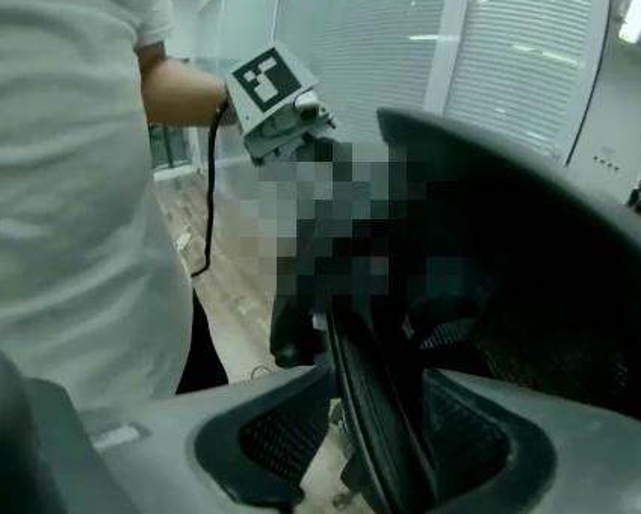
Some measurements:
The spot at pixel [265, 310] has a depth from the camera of 1.56 metres.
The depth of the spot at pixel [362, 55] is 0.91 metres.
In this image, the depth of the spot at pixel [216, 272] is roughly 1.84 metres.
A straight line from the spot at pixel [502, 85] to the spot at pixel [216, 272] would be 2.09 metres long.
